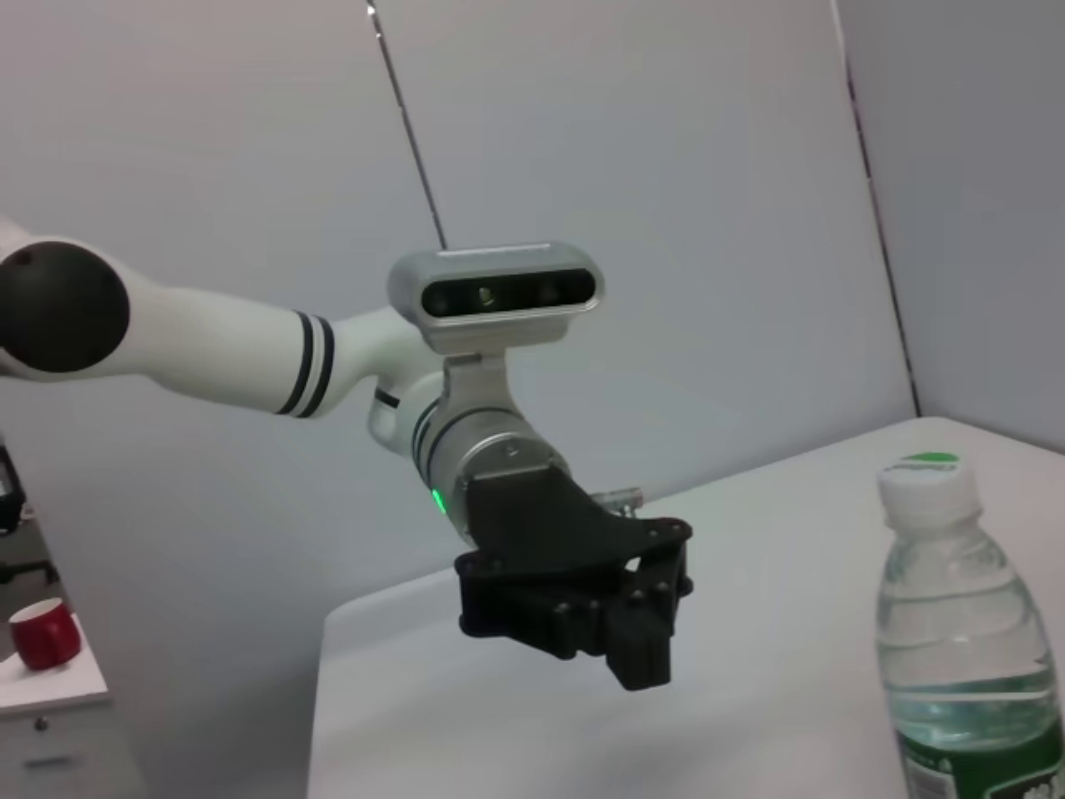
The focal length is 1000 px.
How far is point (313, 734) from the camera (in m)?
0.677
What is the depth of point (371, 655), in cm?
77.8
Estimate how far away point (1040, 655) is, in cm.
35.7
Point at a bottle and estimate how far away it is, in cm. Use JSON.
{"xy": [962, 650], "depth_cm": 35.2}
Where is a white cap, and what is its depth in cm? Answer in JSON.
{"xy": [929, 491], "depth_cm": 34.7}
